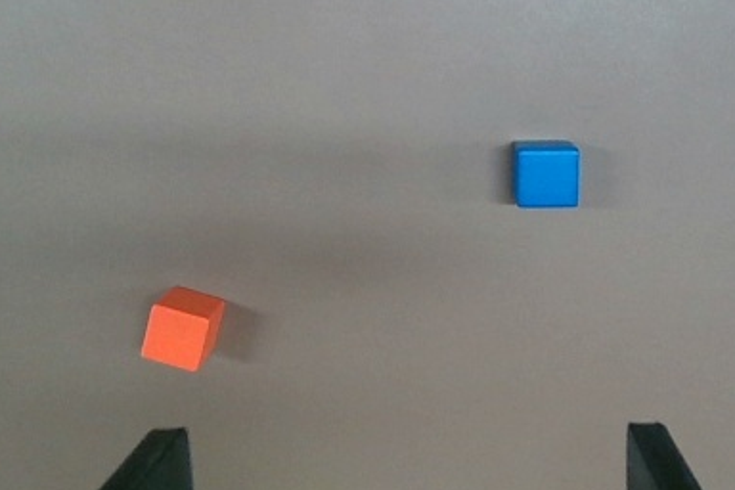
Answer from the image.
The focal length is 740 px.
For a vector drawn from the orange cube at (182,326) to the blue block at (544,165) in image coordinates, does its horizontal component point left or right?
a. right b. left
a.
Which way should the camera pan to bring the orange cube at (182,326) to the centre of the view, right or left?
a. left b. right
a.
